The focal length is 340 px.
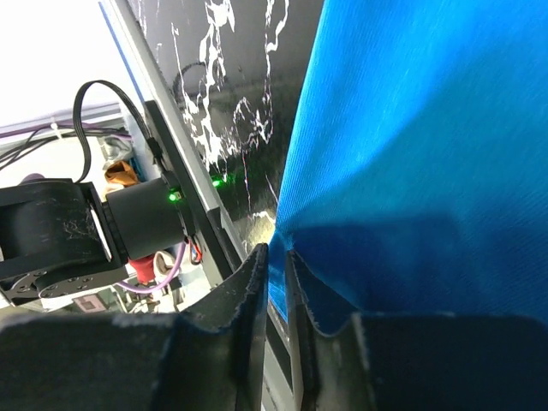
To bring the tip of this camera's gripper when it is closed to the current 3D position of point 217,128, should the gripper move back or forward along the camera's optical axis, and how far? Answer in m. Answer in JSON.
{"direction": "forward", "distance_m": 0.039}

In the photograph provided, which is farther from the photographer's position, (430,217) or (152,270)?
(152,270)

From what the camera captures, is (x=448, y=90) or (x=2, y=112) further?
(x=2, y=112)

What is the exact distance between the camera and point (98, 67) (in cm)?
51.2

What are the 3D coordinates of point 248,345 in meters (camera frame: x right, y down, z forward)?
(-0.007, 0.033, 0.081)

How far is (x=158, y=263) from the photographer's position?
624 millimetres

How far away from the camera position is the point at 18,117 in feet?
1.720

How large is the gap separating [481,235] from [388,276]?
35 millimetres

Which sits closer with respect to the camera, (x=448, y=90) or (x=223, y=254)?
(x=448, y=90)

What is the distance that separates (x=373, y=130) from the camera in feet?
0.272

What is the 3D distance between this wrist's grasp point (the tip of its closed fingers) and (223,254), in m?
0.131

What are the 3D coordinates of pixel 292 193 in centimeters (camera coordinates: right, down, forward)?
(0.5, -0.6, 11.7)

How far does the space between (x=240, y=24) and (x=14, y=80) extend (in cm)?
50.7

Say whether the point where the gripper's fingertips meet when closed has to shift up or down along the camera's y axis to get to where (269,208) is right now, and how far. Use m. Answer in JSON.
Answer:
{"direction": "up", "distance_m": 0.020}

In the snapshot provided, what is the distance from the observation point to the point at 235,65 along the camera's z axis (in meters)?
0.140

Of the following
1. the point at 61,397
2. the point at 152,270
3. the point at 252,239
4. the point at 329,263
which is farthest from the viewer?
the point at 152,270

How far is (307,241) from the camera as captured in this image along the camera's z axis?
4.98 inches

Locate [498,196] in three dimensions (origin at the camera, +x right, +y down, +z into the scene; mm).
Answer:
(41, -2, 62)

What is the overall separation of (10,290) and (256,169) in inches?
7.65

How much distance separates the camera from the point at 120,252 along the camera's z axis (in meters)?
0.270

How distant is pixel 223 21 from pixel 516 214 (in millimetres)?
127

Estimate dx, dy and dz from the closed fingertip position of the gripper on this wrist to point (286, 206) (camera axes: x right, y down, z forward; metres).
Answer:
(0.005, -0.020, -0.026)

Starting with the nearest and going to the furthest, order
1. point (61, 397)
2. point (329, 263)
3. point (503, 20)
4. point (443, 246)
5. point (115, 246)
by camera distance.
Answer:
point (61, 397), point (503, 20), point (443, 246), point (329, 263), point (115, 246)

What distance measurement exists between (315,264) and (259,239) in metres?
0.064

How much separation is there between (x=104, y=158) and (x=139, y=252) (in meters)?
0.421

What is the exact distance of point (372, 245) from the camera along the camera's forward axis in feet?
0.328

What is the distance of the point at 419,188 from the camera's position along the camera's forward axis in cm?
7.7
